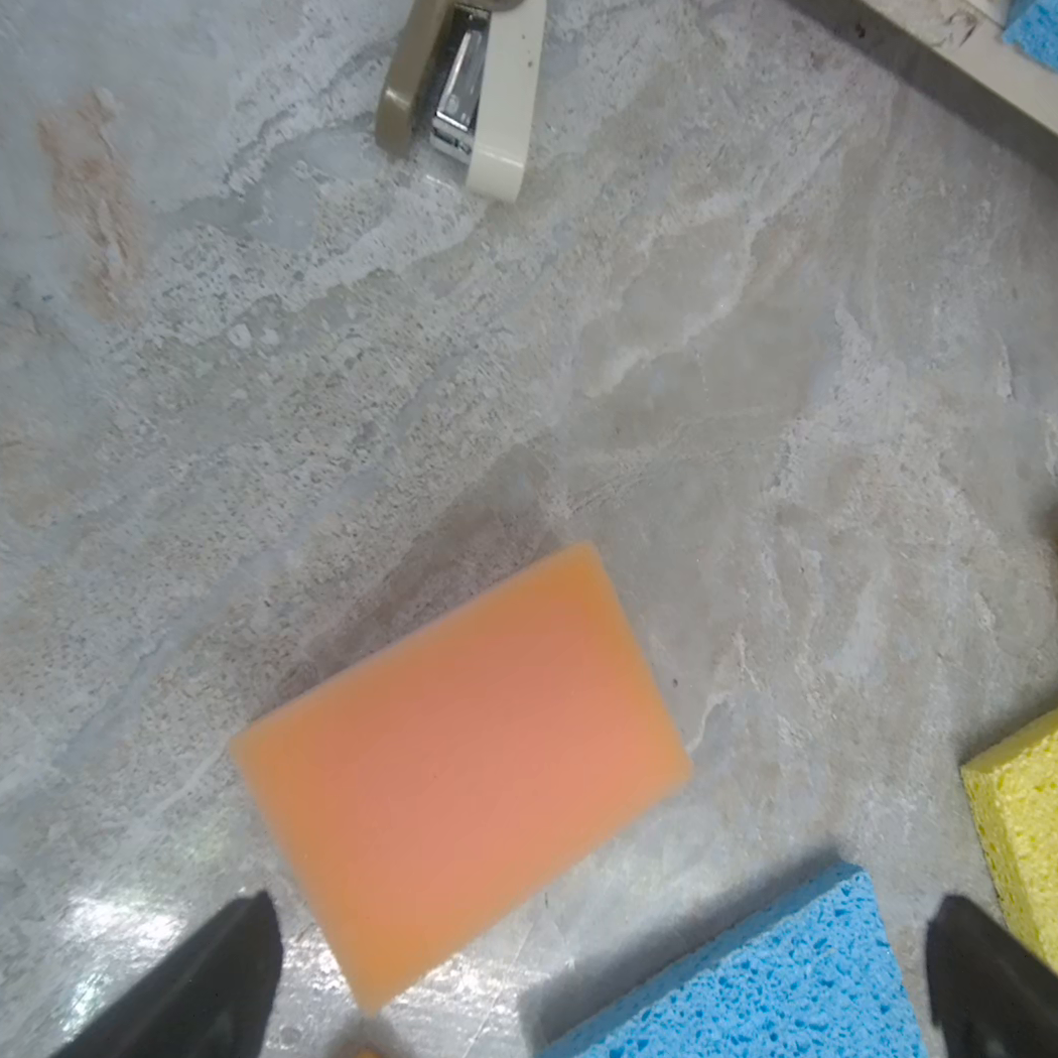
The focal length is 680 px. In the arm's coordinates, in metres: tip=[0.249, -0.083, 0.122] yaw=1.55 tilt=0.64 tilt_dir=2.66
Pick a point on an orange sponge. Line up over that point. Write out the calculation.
Orange sponge: pixel (444, 775)
Where the gripper would land: (489, 792)
Gap right in the image ≈ -0.011 m
Gap up in the image ≈ 0.005 m
Image right, in the arm's axes = (cos(yaw), sin(yaw)) = (cos(1.55), sin(1.55)) = (0.021, 1.000)
Image up, in the arm's axes = (-sin(yaw), cos(yaw)) = (-1.000, 0.021)
Move = gap right · image right + gap up · image up = -0.011 · (0.021, 1.000) + 0.005 · (-1.000, 0.021) = (-0.005, -0.011) m
Target = tip + move = (0.249, -0.083) + (-0.005, -0.011) = (0.244, -0.094) m
Length of the move = √((-0.005)² + (-0.011)²) = 0.012 m
Already lined up (within 0.02 m)? 0.012 < 0.02, so yes
